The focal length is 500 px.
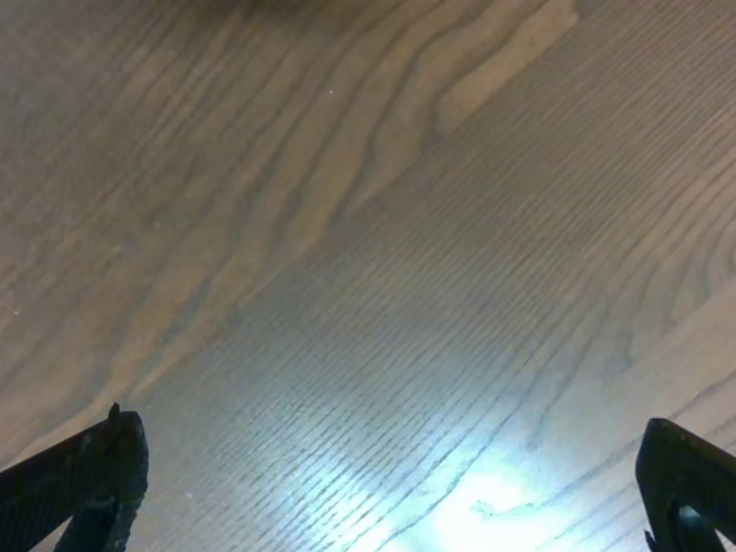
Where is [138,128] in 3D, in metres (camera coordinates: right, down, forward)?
(-0.120, -0.078, 0.265)

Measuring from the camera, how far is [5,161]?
263 mm

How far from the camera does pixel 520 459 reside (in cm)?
29.3

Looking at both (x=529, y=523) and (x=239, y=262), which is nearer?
(x=239, y=262)

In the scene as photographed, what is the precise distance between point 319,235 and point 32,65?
168 mm

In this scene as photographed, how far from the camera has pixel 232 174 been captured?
0.269 meters

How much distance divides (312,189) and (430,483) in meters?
0.184

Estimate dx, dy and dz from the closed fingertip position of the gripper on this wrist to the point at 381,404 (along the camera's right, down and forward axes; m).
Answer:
(0.003, 0.039, 0.191)

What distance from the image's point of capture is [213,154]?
26.8 cm

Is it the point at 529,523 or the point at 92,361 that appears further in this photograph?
the point at 529,523

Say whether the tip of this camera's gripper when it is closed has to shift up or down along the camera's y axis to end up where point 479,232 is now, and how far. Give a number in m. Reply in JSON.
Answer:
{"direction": "up", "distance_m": 0.059}

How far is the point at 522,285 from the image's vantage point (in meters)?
0.282

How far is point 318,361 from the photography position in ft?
0.924

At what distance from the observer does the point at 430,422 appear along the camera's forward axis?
288 mm

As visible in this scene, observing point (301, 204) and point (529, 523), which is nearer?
point (301, 204)

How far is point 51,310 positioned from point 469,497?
0.847 feet

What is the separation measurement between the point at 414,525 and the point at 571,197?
0.213 m

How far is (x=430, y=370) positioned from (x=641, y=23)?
229 mm

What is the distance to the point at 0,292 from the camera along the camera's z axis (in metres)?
0.271

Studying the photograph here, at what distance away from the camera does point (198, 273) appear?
0.274 m

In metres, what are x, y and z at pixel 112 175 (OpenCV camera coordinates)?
(-0.134, -0.053, 0.267)

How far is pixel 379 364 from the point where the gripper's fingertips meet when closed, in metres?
0.189

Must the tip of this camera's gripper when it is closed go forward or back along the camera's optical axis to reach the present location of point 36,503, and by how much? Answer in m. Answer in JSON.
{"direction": "back", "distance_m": 0.024}

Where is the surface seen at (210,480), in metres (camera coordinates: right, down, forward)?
(-0.089, 0.116, 0.286)

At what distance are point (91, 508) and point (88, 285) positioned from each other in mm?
216
